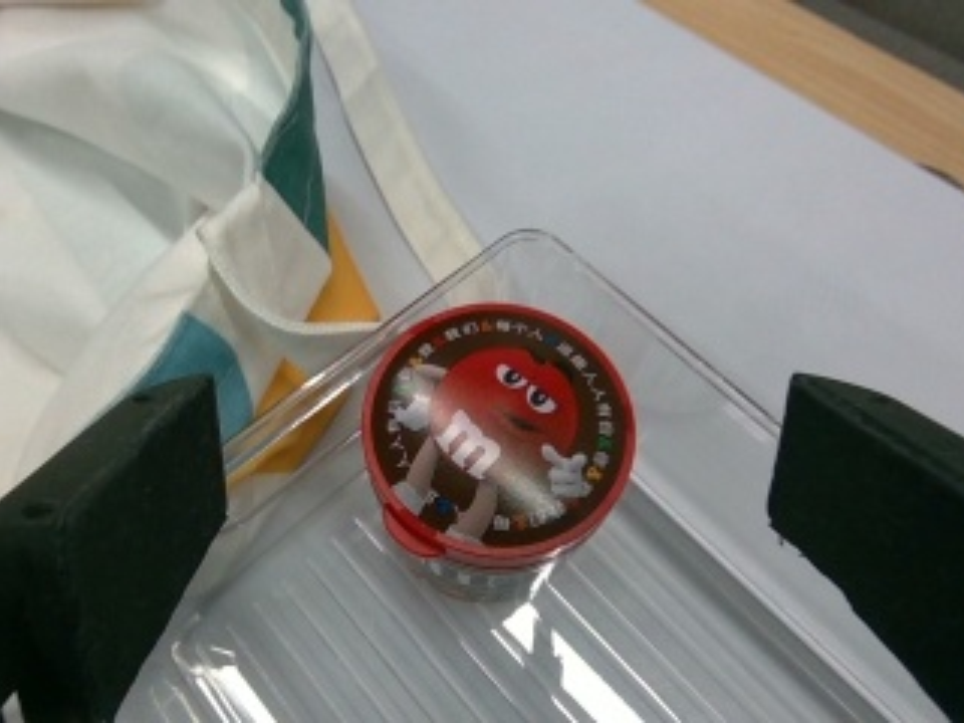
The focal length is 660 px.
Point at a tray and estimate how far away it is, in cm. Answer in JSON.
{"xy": [685, 625], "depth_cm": 20.5}
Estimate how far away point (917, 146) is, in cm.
32.9
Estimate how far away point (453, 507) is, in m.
0.143
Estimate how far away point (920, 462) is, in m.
0.072
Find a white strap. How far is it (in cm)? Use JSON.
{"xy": [432, 224], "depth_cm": 27.9}
